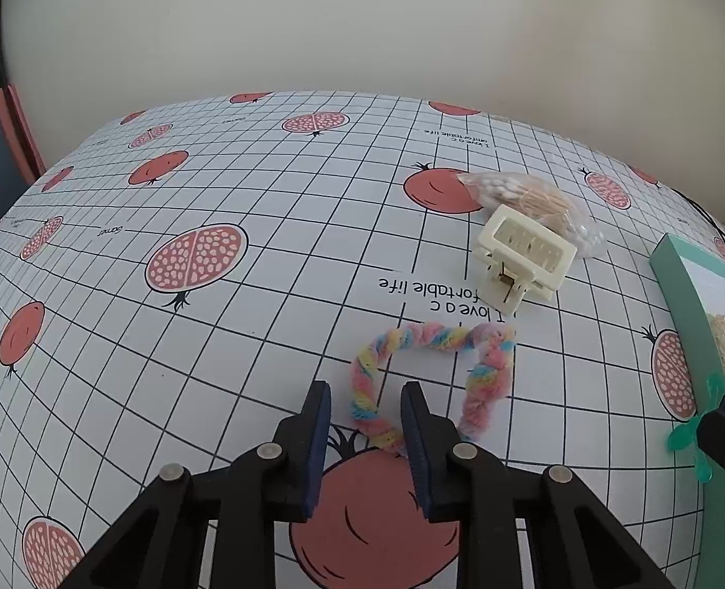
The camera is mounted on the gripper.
Q: How far apart, point to point, are the surface at [403, 136] and the surface at [97, 262]?
A: The distance is about 0.291m.
Q: which is nearer, the surface at [205, 340] or the surface at [97, 262]
A: That's the surface at [205, 340].
Q: Depth estimate for the surface at [121, 194], please.
A: Roughly 0.243m from the viewpoint.
Q: Looking at this photo, what's the depth of the surface at [463, 116]?
A: About 0.332m from the camera.
